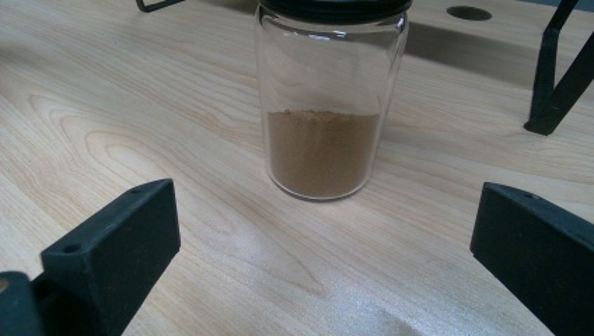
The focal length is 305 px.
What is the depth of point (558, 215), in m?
0.061
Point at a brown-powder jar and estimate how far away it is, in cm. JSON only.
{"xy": [329, 105], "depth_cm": 9.5}
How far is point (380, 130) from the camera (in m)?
0.116
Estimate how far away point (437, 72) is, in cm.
20.1
